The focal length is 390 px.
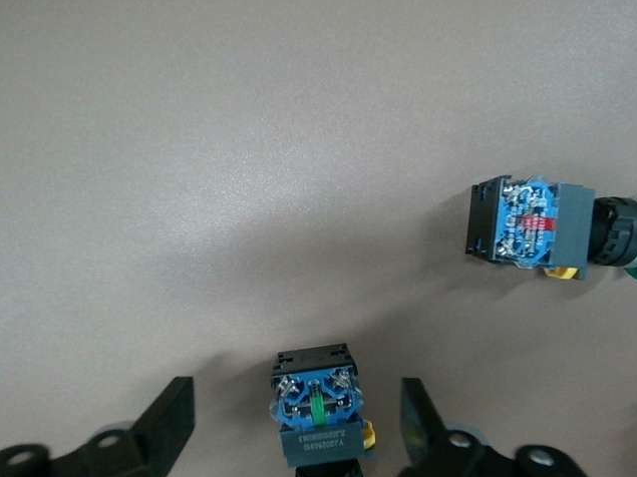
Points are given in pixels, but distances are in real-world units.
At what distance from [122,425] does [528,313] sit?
0.639ft

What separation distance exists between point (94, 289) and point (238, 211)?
0.074 meters

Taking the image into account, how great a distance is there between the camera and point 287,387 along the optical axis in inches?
6.00

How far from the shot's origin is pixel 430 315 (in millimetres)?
180

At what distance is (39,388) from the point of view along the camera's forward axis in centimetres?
17.6

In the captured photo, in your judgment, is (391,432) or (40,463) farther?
(391,432)

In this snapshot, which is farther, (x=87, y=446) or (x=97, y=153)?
(x=97, y=153)

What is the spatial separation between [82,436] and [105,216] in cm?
10.2

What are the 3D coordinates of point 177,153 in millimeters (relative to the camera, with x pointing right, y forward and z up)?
(-63, 173, 38)

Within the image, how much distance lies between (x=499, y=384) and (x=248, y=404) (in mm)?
118

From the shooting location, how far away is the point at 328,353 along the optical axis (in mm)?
169

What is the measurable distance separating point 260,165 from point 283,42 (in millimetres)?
56

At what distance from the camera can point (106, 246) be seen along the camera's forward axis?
17.4cm

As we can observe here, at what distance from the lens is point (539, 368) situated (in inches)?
7.17

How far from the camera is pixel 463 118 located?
0.176m

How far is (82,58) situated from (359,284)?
0.518ft

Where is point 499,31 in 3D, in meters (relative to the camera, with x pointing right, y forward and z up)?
(0.082, 0.175, 0.094)

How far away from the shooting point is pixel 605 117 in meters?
0.178

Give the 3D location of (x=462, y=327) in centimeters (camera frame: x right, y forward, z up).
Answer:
(6.8, 18.0, -4.2)

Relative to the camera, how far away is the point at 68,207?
0.173 meters

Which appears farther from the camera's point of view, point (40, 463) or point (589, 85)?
point (589, 85)
